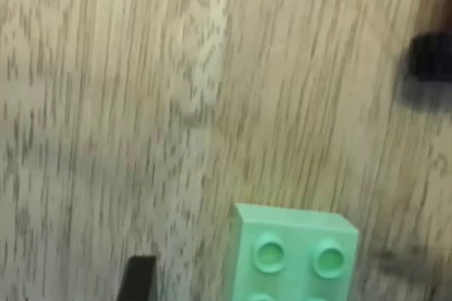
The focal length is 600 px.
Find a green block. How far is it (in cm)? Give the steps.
Pixel: (295, 247)
Edge pixels: (233, 267), (351, 278)
Size in the image = √((351 − 233)² + (278 − 267)²) = 119 px
True size ≈ 3.2 cm
Distance from the camera = focal length × true size ÷ size in the image = 600 × 3.2 ÷ 119 = 16.1 cm
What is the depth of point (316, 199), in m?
0.174
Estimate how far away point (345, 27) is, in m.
0.163
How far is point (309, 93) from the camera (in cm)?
16.7
